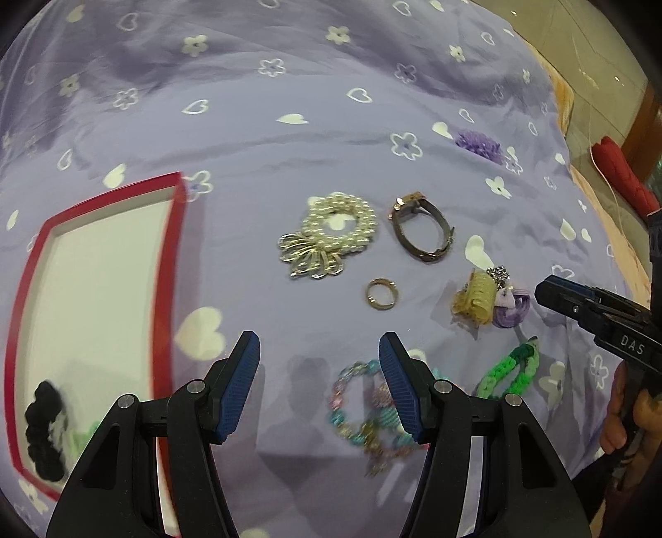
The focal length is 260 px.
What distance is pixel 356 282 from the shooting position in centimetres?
18.3

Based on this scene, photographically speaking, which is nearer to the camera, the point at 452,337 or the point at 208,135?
the point at 452,337

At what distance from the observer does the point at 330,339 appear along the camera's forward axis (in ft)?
0.52

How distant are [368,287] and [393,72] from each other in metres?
0.43

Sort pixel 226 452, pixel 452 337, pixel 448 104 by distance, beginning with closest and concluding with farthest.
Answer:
pixel 226 452 → pixel 452 337 → pixel 448 104

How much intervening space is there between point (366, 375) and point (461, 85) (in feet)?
1.82

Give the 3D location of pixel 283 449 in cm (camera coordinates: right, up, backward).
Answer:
(-2.0, -9.9, -11.8)

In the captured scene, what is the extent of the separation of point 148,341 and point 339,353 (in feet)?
0.44

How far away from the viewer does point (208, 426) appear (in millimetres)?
62

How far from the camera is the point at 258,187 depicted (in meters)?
0.23

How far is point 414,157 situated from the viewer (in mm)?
267

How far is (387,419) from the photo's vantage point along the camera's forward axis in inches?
4.95

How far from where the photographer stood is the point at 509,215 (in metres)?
0.24

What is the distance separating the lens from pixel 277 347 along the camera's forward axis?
0.504 ft

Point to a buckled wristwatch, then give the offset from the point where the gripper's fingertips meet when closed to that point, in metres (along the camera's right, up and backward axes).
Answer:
[422,230], offset (0.093, 0.073, -0.085)

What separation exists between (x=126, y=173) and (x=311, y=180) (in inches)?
9.41

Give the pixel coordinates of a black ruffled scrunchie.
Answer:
(44, 431)

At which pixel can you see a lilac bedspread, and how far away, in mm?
(290,166), 239 mm

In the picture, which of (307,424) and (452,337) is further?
(452,337)

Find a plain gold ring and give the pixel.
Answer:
(382,293)

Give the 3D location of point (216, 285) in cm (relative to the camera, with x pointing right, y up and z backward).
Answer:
(-7.4, -0.9, -17.3)
